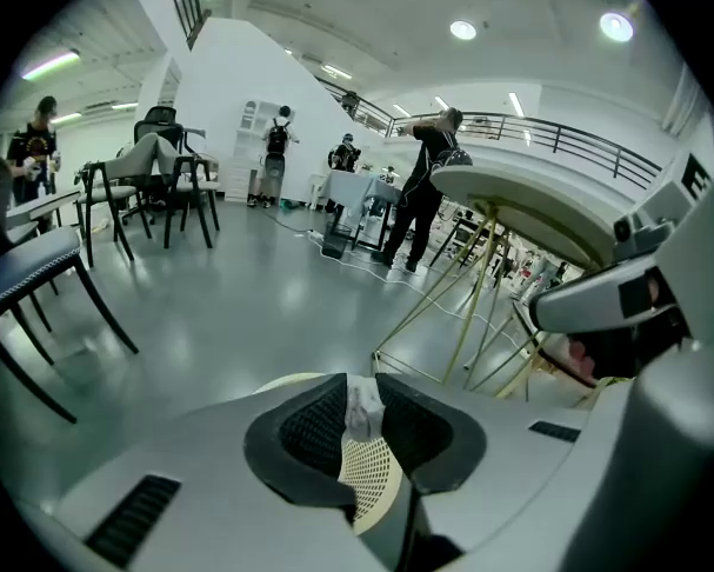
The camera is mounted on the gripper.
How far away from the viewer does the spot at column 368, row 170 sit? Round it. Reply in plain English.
Around 6 feet.
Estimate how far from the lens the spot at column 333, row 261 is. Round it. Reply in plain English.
Close to 5 feet.
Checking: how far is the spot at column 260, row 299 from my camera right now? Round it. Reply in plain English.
Estimated at 3 feet.
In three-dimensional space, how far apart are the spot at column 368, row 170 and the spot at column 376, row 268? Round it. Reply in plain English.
Roughly 3 feet.
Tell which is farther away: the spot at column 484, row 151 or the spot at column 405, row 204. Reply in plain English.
The spot at column 484, row 151 is further.
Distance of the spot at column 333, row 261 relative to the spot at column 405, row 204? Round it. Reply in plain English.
Somewhere around 3 feet.
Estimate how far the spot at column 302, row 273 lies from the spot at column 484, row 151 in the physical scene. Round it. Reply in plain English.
Around 17 feet, point to point.
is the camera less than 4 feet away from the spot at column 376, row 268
no
